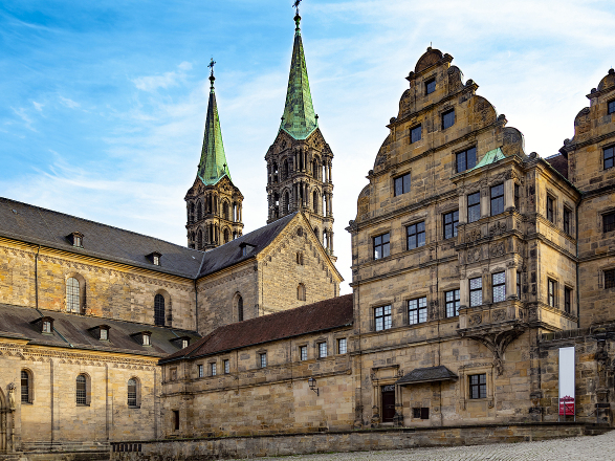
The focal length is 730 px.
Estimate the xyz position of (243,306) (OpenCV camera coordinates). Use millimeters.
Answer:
(-4571, 5435, 52033)

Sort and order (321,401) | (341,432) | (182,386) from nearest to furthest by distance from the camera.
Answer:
(341,432) < (321,401) < (182,386)

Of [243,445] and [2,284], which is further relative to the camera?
[2,284]

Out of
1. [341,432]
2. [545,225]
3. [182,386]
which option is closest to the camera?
[341,432]

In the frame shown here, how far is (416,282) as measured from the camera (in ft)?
103

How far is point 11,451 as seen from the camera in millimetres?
37621

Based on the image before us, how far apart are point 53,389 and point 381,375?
66.6 feet

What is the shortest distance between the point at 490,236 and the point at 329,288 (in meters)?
29.7

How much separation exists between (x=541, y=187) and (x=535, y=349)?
21.0 feet

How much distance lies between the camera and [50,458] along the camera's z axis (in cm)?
3871

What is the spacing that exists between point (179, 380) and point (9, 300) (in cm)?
1221

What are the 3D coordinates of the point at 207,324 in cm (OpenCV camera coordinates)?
(-750, 707, 5469)

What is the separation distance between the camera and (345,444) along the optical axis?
24.1 meters

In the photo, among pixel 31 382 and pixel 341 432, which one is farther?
pixel 31 382

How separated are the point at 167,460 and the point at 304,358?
30.8 ft

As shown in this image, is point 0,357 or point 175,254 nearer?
point 0,357

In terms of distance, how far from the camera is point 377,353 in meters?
32.1

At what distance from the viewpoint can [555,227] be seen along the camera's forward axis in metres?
29.9

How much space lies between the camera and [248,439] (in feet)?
85.6

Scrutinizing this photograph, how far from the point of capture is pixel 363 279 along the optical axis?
33498 mm

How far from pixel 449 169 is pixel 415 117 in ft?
11.0

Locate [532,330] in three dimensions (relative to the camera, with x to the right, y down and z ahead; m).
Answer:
(8.29, 3.69, 27.23)

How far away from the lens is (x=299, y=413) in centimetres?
3530
